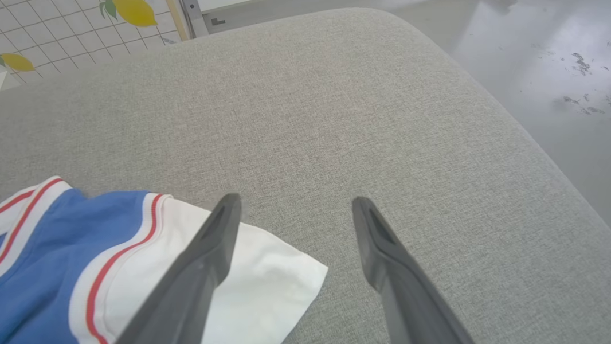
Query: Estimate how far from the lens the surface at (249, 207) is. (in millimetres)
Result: About 200 mm
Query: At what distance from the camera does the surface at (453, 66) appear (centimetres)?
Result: About 31.1 cm
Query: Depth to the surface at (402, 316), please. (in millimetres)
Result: About 70 mm
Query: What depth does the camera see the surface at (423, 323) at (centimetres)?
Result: About 6.5 cm
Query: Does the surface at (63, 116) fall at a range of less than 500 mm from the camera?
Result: Yes
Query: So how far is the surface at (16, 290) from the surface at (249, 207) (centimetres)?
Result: About 14.6 cm
